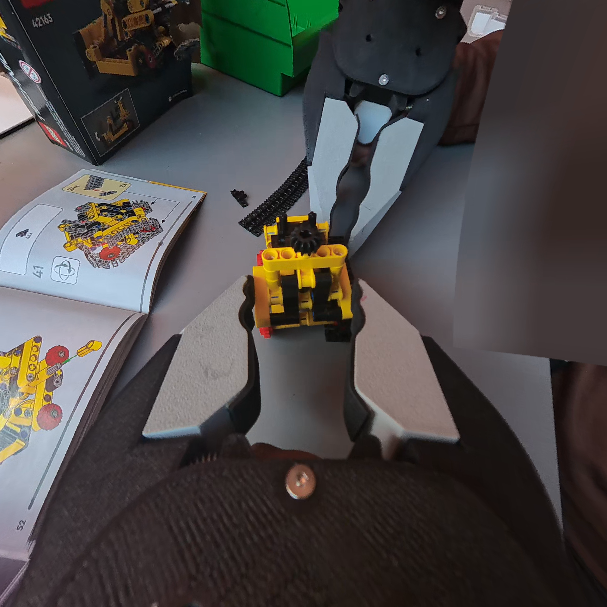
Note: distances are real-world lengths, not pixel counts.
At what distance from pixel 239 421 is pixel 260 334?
0.334 feet

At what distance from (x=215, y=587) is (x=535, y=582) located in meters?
0.049

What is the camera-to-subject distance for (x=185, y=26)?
243 millimetres

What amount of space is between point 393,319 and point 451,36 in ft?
0.567

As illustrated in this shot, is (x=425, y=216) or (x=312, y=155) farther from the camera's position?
(x=425, y=216)

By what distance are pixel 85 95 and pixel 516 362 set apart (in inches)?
14.52

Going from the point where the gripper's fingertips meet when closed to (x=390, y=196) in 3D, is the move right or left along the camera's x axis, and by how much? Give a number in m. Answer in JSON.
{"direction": "right", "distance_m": 0.059}

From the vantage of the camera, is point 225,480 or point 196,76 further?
point 196,76

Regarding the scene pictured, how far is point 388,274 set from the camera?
206 mm

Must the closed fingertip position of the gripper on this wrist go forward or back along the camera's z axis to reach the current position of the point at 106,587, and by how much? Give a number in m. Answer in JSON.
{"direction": "back", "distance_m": 0.114}

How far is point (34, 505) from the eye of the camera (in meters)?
0.115

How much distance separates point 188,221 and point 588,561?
47.7cm

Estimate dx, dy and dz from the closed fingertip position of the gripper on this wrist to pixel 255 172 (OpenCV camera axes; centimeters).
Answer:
(-4.5, -10.9, 8.9)

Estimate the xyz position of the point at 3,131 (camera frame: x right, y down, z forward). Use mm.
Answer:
(-264, -151, 224)

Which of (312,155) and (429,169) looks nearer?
(312,155)

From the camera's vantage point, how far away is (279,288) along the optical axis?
5.45 inches

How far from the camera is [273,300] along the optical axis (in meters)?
0.140

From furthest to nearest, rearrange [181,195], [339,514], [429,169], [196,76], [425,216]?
[196,76] > [429,169] > [425,216] > [181,195] > [339,514]

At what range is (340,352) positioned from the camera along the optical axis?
0.172 metres

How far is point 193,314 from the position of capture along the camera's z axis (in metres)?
0.173

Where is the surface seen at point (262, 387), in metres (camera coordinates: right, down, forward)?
(-0.025, 0.052, 0.157)

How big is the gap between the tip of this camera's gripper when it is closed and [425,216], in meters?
0.159

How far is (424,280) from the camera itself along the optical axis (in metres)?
0.207

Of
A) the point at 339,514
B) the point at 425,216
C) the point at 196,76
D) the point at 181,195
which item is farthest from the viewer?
the point at 196,76

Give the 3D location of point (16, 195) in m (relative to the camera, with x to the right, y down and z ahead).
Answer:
(-0.224, -0.084, 0.199)

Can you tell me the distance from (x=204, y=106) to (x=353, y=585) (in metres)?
0.369

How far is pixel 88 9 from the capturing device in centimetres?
16.6
